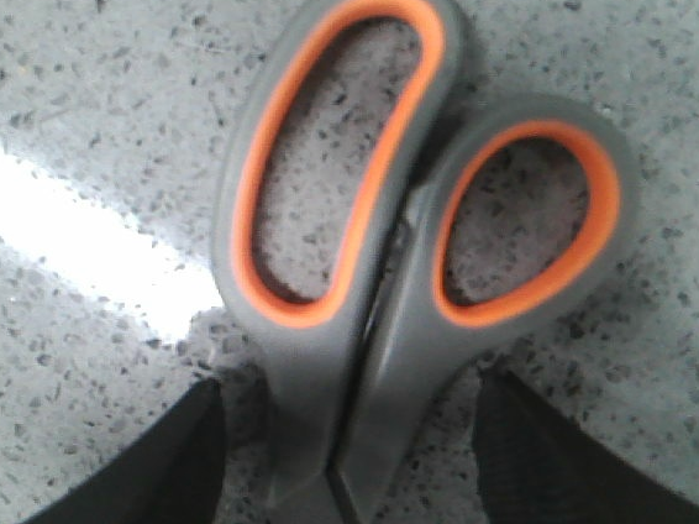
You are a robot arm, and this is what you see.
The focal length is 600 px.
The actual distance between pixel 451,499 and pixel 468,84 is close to 9 cm.
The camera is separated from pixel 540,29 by 12 cm.
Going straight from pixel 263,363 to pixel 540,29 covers 9 cm.
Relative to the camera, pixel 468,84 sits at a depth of 12 cm.
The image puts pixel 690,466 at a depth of 13 cm.
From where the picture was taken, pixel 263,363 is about 12 cm away.
